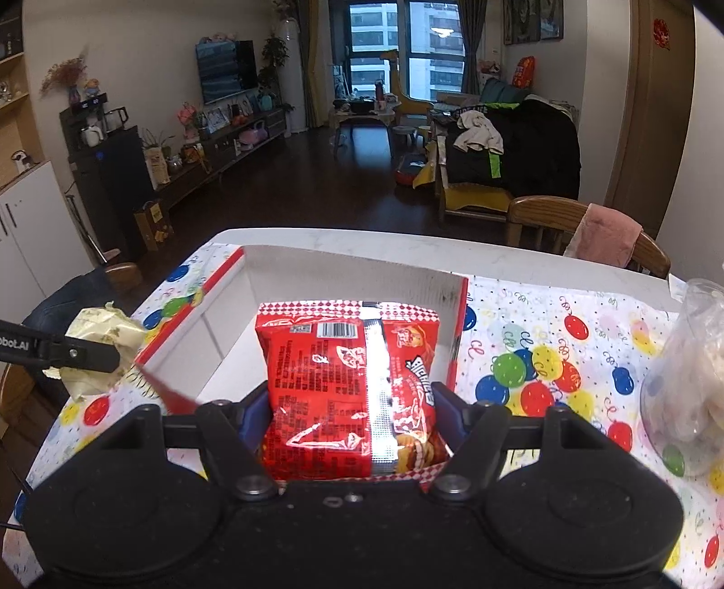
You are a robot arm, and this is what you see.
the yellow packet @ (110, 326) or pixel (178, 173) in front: yellow packet @ (110, 326)
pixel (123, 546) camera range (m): 0.03
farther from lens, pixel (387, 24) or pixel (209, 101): pixel (387, 24)
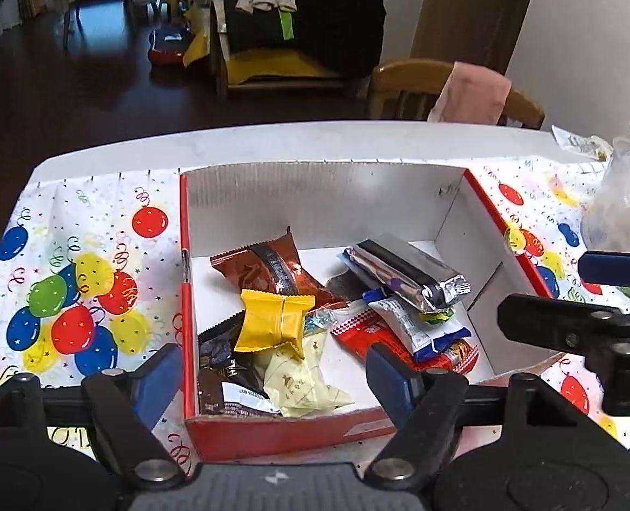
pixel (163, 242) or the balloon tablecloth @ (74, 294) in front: balloon tablecloth @ (74, 294)
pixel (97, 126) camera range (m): 1.76
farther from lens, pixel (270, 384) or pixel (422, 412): pixel (270, 384)
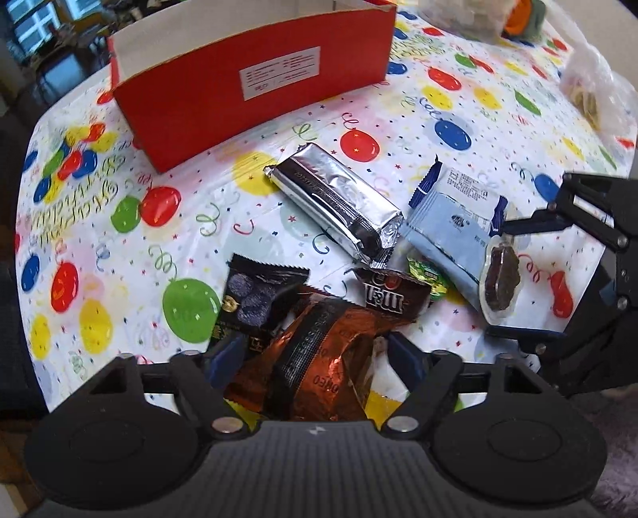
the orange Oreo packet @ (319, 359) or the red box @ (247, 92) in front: orange Oreo packet
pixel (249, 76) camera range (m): 0.21
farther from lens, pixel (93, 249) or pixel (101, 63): pixel (101, 63)
